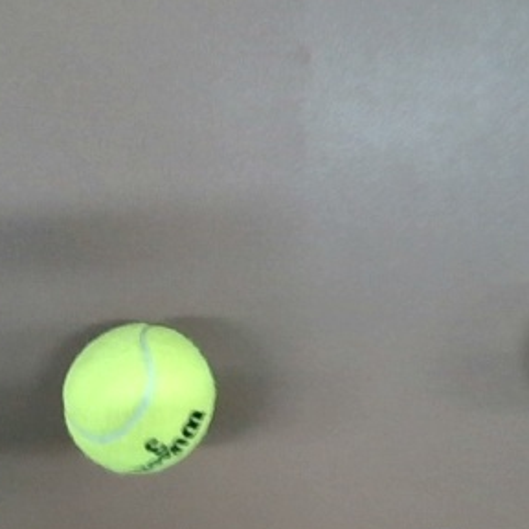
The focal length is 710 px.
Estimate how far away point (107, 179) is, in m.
0.339
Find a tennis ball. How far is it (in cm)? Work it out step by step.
Location: (138, 390)
Edges: (63, 398), (213, 398)
Size in pixels = 213 - 63 = 150 px
Actual size ≈ 6.4 cm
Distance = focal length * actual size / size in pixels = 710 * 6.4 / 150 = 30.3 cm
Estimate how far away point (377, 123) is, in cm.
33.9
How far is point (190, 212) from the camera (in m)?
0.343
